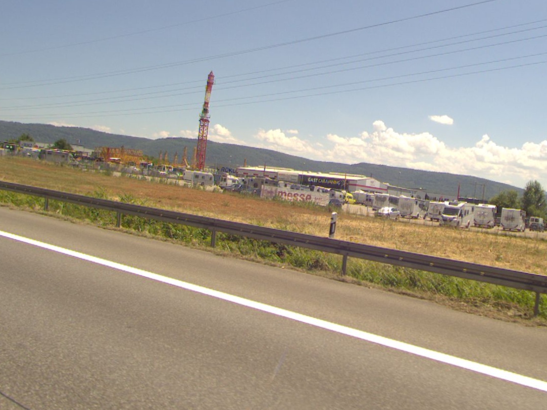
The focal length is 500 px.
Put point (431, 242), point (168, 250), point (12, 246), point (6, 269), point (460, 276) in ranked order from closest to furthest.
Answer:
point (6, 269)
point (460, 276)
point (12, 246)
point (168, 250)
point (431, 242)

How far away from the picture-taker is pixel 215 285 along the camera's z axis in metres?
8.14

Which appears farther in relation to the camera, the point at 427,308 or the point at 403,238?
the point at 403,238

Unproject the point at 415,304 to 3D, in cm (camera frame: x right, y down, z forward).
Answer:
(249, 167, 843)

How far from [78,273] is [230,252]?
483 centimetres

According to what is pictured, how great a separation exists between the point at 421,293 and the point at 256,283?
3410 millimetres

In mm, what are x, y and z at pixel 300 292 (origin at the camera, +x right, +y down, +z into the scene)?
(461, 1403, 8292)

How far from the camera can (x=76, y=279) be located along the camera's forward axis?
24.9 feet

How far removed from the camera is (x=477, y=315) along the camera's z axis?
7.93 m

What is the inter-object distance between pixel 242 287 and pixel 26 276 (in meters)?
3.00

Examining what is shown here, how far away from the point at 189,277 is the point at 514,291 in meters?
6.58

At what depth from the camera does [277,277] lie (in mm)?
9573

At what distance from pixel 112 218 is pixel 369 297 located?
12208 mm

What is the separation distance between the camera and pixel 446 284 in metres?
11.2

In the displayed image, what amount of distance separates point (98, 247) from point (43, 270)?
3274 millimetres

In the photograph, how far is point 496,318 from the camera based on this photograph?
7.77 metres

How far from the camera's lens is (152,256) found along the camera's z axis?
10748 millimetres

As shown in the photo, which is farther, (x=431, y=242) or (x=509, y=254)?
(x=431, y=242)

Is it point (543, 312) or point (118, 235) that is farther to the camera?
point (118, 235)

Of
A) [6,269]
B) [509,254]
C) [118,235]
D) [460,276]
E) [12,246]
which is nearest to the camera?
[6,269]

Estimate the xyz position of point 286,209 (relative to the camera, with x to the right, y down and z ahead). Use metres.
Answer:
(1.15, 0.34, 39.31)

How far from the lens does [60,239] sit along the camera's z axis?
11705mm

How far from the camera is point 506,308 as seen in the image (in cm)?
861
